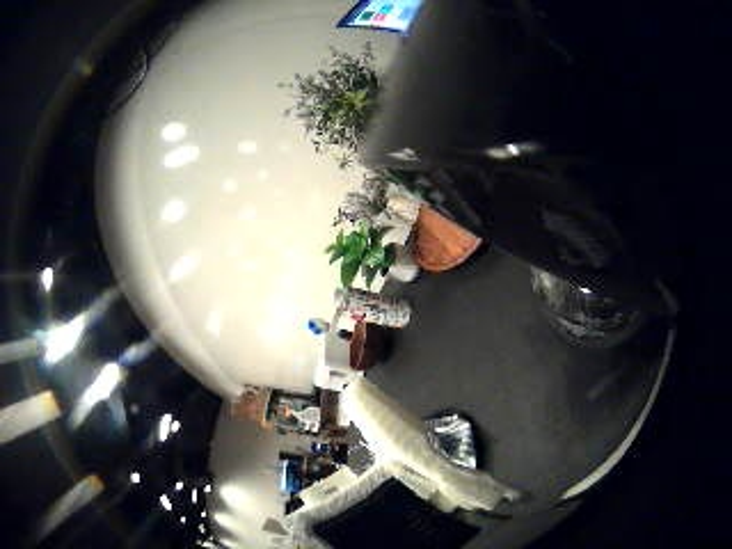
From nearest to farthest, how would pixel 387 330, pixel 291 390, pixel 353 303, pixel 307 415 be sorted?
pixel 353 303 < pixel 387 330 < pixel 307 415 < pixel 291 390

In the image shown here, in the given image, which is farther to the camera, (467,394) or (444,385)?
(444,385)

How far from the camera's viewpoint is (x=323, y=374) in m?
0.613

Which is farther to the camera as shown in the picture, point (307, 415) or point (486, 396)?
point (307, 415)

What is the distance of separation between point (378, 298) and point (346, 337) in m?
0.293

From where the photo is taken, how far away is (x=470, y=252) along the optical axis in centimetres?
22.7

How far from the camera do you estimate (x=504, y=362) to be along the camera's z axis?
0.525ft

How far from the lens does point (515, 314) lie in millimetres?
167

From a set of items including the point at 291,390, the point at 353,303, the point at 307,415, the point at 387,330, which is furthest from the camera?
the point at 291,390

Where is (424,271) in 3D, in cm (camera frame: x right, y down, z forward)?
(15.6, -0.1, 42.8)

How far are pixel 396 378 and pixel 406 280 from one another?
261mm

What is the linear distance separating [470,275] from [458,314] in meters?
0.070

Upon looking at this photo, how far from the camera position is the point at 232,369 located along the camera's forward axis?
66.27 inches

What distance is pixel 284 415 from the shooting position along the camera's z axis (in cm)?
109.4

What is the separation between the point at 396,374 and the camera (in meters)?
0.412

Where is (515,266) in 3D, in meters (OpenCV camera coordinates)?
(0.202, -0.007, 0.182)

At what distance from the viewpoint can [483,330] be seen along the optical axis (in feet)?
0.689

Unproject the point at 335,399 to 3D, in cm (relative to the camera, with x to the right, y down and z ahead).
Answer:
(-23.7, 108.5, 125.1)

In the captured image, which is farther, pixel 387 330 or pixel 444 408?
pixel 387 330

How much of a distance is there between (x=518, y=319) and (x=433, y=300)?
0.199 meters

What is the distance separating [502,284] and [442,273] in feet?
0.503

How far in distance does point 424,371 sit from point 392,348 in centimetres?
17.6

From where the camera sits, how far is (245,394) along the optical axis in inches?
68.43
